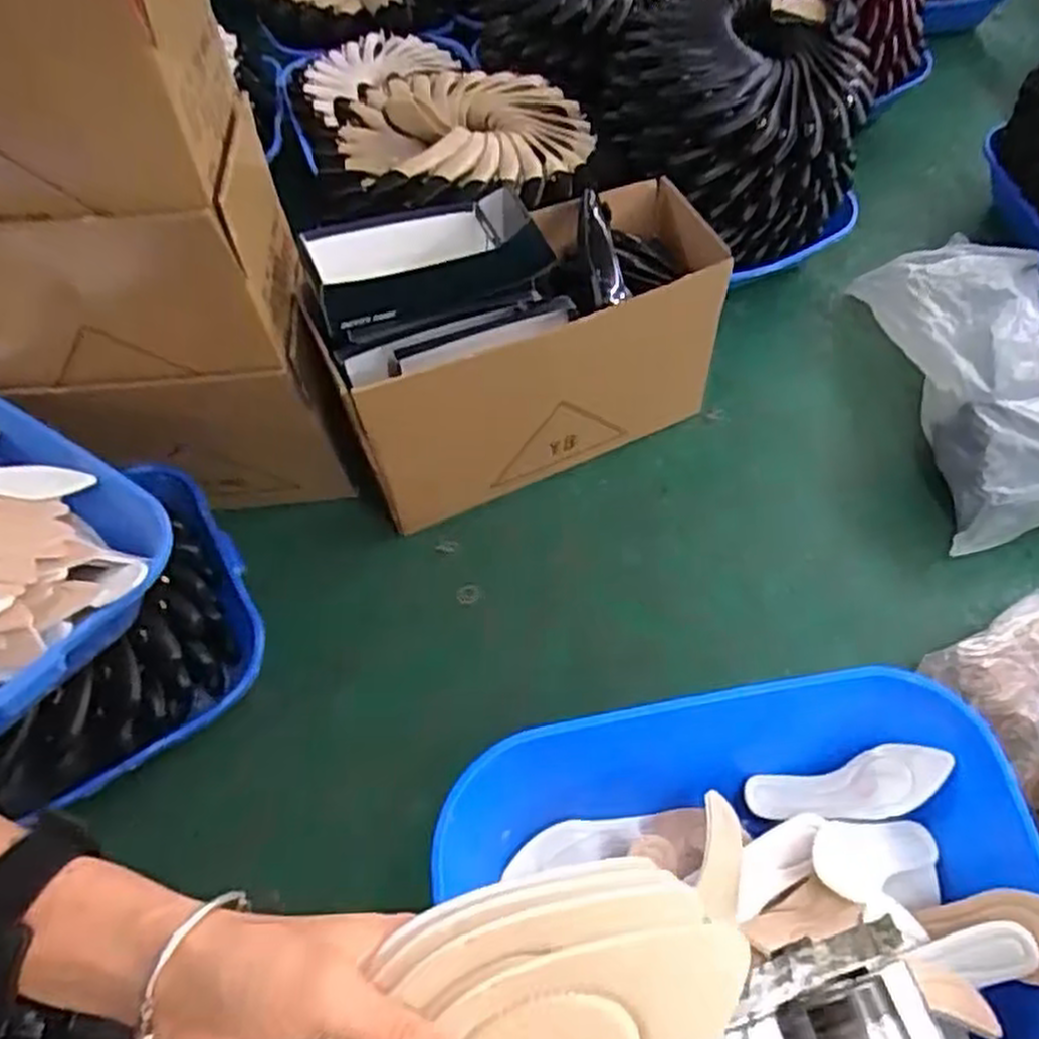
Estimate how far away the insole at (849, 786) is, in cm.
86.7
